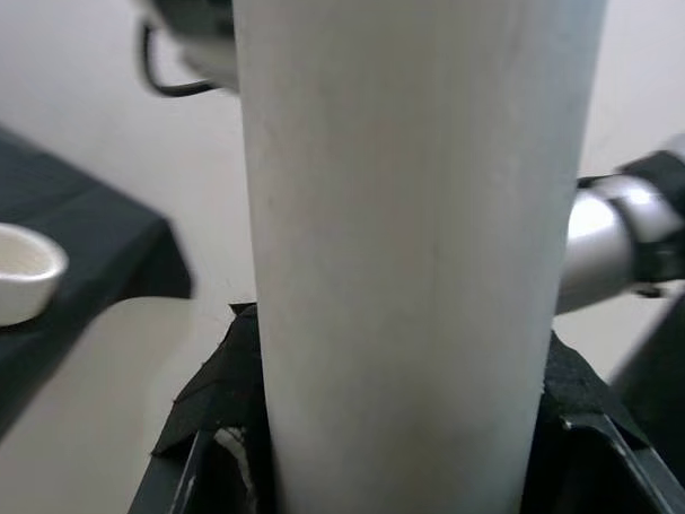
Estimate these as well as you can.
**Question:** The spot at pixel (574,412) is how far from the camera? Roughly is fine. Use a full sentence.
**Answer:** The spot at pixel (574,412) lies at roughly 0.06 m from the camera.

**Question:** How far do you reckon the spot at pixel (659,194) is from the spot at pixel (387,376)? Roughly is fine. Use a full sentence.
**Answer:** A straight line from the spot at pixel (659,194) to the spot at pixel (387,376) would be 0.24 m long.

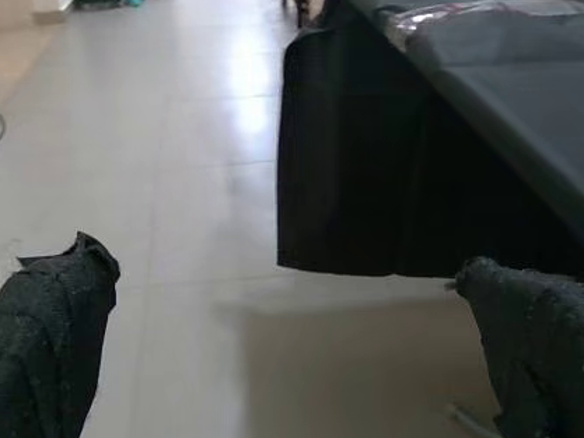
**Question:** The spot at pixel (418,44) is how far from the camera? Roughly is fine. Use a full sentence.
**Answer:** The spot at pixel (418,44) lies at roughly 0.47 m from the camera.

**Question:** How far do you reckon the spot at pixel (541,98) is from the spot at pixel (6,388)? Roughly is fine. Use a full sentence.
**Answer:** A straight line from the spot at pixel (541,98) to the spot at pixel (6,388) would be 0.36 m long.

